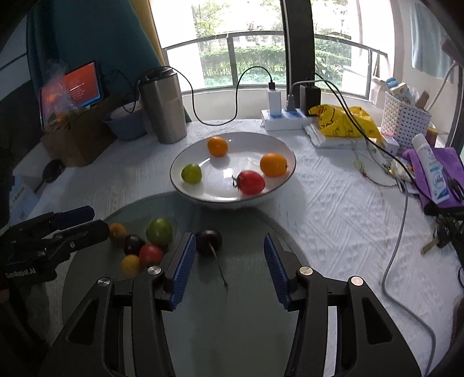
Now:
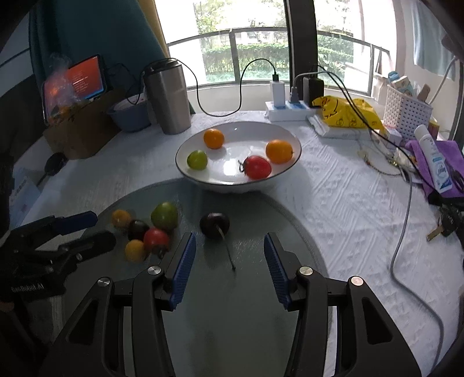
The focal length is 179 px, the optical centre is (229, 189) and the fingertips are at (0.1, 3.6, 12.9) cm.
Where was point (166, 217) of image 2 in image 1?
[160, 234]
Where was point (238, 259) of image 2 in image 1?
[230, 274]
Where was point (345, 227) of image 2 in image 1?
[338, 243]
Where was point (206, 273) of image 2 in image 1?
[200, 287]
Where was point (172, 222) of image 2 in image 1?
[166, 239]
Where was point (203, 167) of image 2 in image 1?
[197, 181]
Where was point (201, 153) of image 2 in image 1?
[195, 167]
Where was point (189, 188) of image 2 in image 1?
[183, 203]
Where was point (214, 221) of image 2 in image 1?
[207, 238]
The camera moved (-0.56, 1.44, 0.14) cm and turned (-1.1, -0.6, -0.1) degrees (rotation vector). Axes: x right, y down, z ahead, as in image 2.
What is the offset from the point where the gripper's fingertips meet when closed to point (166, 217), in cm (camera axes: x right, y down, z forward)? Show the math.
Match in image 1: (160, 234)
Lens distortion: too large to triangulate
Depth by eye: about 17.0 cm
Right of the camera: about -6.4 cm
Down from the camera: about 2.8 cm
Offset = (right, down, depth) - fingertips = (-6.4, 2.8, 17.0) - (0.1, 3.6, 12.9) = (-6.5, -0.8, 4.1) cm
Between the fingers? no
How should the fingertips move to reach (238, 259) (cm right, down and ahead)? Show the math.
Match in image 1: (230, 274)
Lens distortion: too large to triangulate
Depth by eye: about 15.5 cm
Right of the camera: about 0.8 cm
Down from the camera: about 6.4 cm
Offset = (right, down, depth) - fingertips = (0.8, 6.4, 15.5) - (0.1, 3.6, 12.9) = (0.7, 2.8, 2.6) cm
Between the fingers? no
